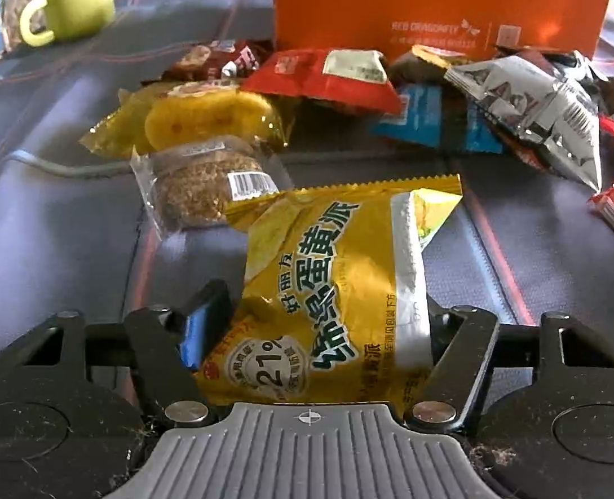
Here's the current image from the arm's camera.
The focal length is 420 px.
> I want to know how far the spot at pixel [515, 415] is from the spot at pixel [261, 348]. In m, please. Just the number.
0.072
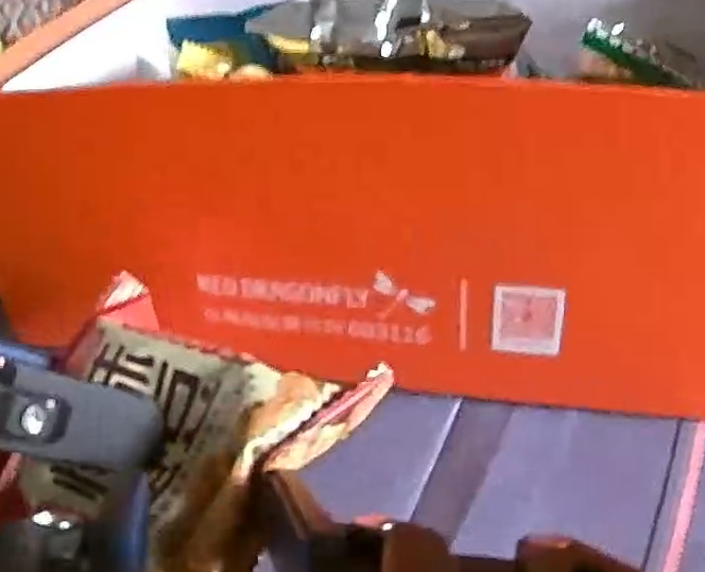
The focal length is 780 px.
> I want to know how far the spot at pixel [569, 122] is from the spot at pixel [308, 230]. In m, please. Just the number.
0.077
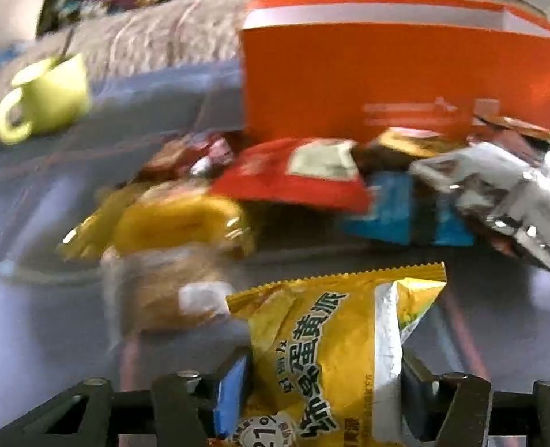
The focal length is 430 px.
> I want to know how far the spot at pixel [208, 360] is from the spot at pixel [267, 360]. In m, please. Just the number.
0.077
